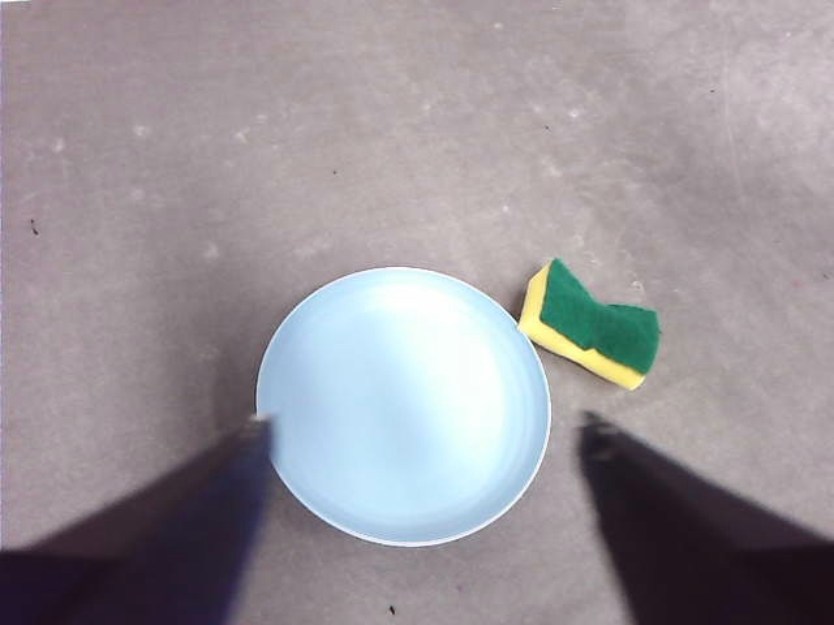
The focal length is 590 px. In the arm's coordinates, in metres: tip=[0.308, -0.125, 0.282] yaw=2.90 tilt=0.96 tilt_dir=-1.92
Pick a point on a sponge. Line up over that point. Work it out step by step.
Sponge: at (613, 339)
Where the gripper would land: (364, 611)
Error right in the picture ≈ 0.168 m
Error up in the picture ≈ 0.173 m
Picture right, in the arm's axes = (cos(yaw), sin(yaw)) = (cos(2.90), sin(2.90)) = (-0.971, 0.239)
Picture up, in the arm's axes = (-sin(yaw), cos(yaw)) = (-0.239, -0.971)
Move = error right × picture right + error up × picture up = 0.168 × (-0.971, 0.239) + 0.173 × (-0.239, -0.971) = (-0.204, -0.128) m
Target = tip + move = (0.308, -0.125) + (-0.204, -0.128) = (0.104, -0.253) m
Length of the move = √((-0.204)² + (-0.128)²) = 0.241 m
Already lined up (within 0.02 m)? 0.241 ≥ 0.02, so no
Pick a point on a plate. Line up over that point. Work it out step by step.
Plate: at (404, 384)
Where the gripper would land: (364, 611)
Error right in the picture ≈ 0.020 m
Error up in the picture ≈ 0.145 m
Picture right, in the arm's axes = (cos(yaw), sin(yaw)) = (cos(2.90), sin(2.90)) = (-0.971, 0.239)
Picture up, in the arm's axes = (-sin(yaw), cos(yaw)) = (-0.239, -0.971)
Move = error right × picture right + error up × picture up = 0.020 × (-0.971, 0.239) + 0.145 × (-0.239, -0.971) = (-0.054, -0.136) m
Target = tip + move = (0.308, -0.125) + (-0.054, -0.136) = (0.254, -0.261) m
Length of the move = √((-0.054)² + (-0.136)²) = 0.146 m
Already lined up (within 0.02 m)? 0.146 ≥ 0.02, so no
